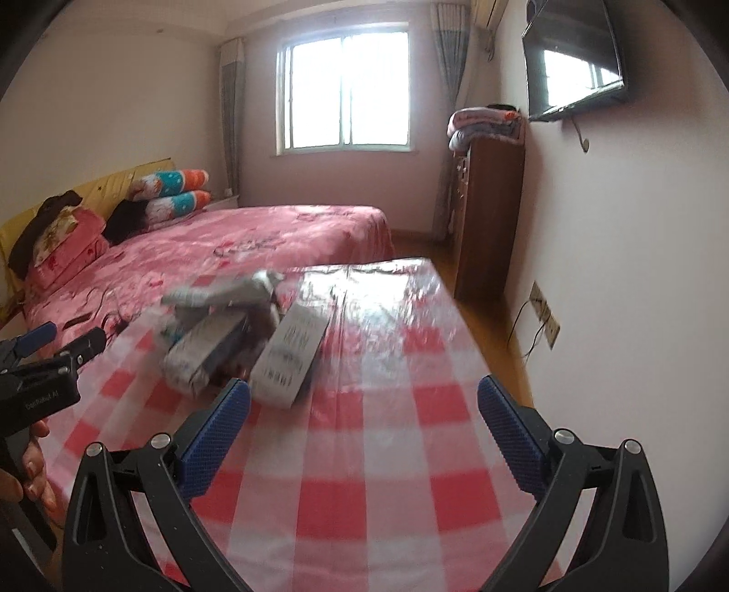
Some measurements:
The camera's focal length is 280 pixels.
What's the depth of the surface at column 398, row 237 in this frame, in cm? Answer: 263 cm
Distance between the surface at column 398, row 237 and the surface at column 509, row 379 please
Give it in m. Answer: 1.86 m
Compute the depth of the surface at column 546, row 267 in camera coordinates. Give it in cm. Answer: 91 cm
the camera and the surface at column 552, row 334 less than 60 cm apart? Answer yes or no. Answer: no
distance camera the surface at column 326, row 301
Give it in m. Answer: 0.47 m
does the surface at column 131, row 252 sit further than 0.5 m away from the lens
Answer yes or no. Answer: yes
